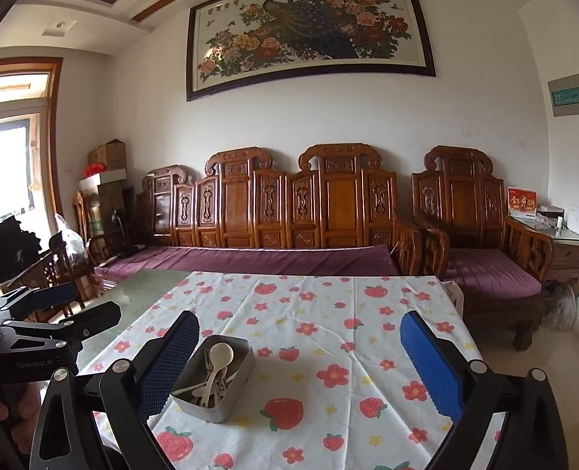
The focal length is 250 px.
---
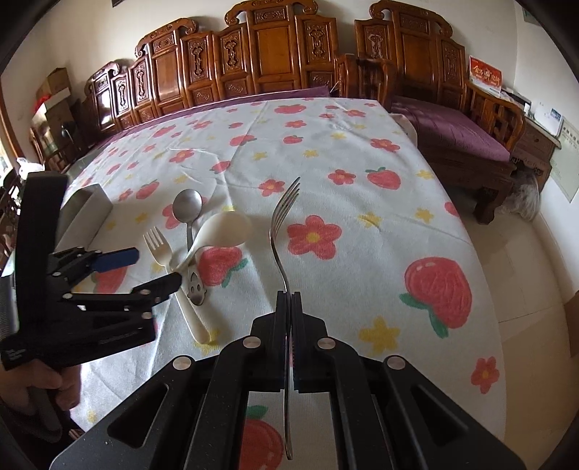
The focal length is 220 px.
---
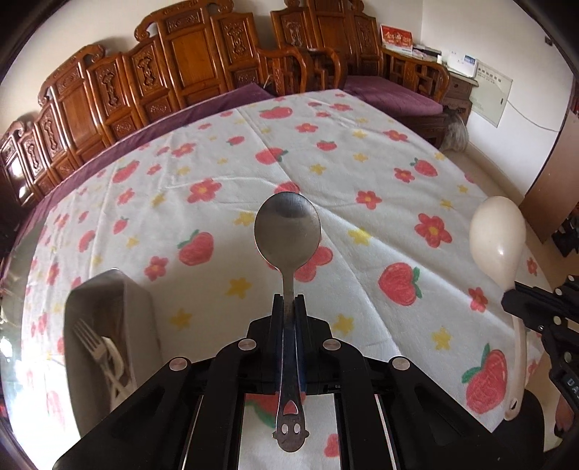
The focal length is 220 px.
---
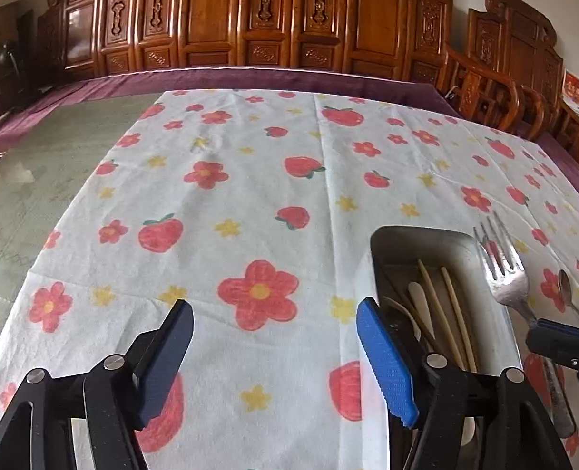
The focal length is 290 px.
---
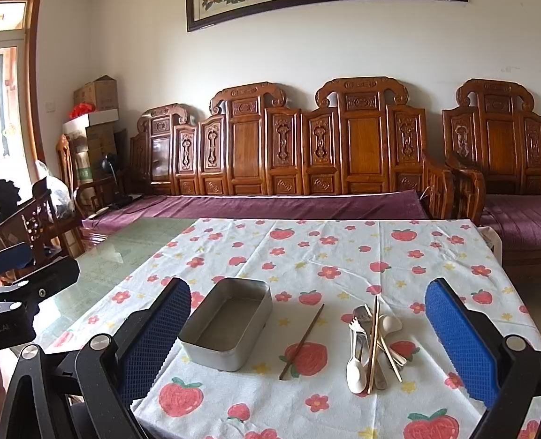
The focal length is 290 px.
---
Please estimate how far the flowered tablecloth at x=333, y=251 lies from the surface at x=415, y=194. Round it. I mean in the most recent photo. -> 0.8 m.
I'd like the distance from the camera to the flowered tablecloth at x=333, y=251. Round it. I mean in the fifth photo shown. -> 0.8 m.
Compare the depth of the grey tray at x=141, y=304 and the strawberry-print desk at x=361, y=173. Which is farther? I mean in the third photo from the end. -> The strawberry-print desk.
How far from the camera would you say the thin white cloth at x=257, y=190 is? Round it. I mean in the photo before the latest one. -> 0.3 m.
